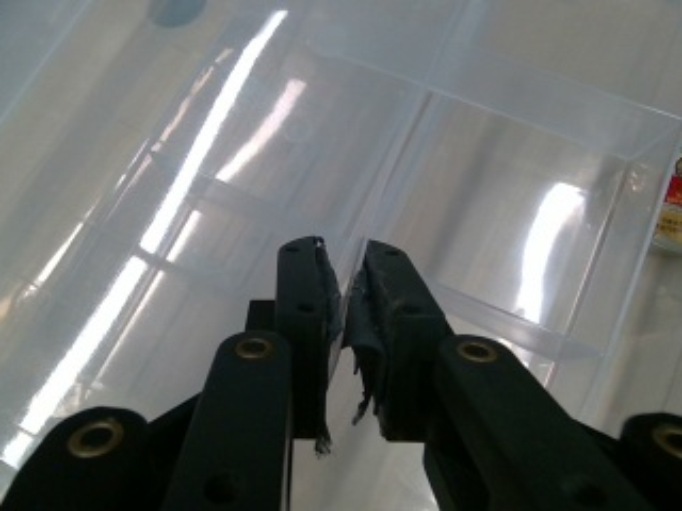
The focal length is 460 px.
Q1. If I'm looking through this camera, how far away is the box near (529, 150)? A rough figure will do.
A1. about 32 centimeters

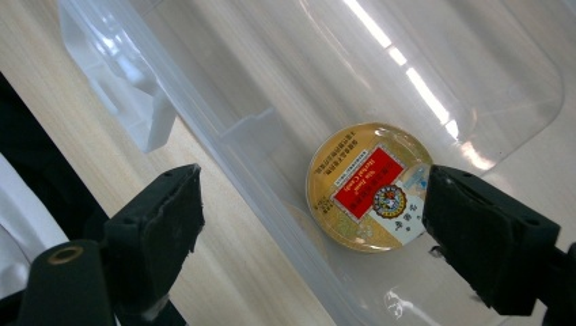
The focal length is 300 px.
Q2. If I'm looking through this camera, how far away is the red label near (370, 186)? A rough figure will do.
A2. about 15 centimeters

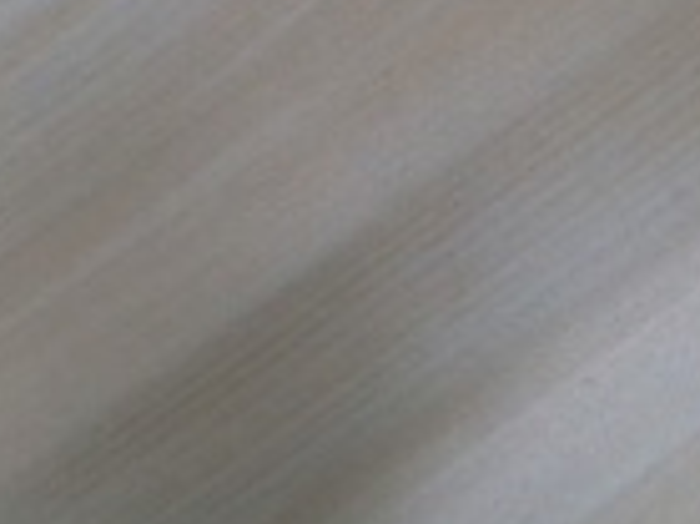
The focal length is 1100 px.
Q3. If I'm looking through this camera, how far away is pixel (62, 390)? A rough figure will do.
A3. about 17 centimeters

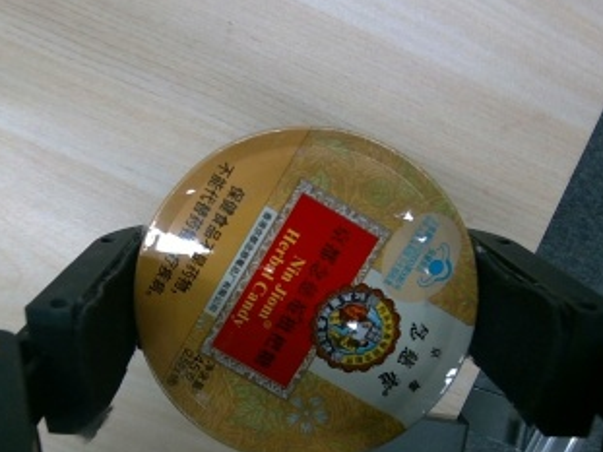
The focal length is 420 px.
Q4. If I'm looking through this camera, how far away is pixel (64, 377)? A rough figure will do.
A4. about 6 centimeters

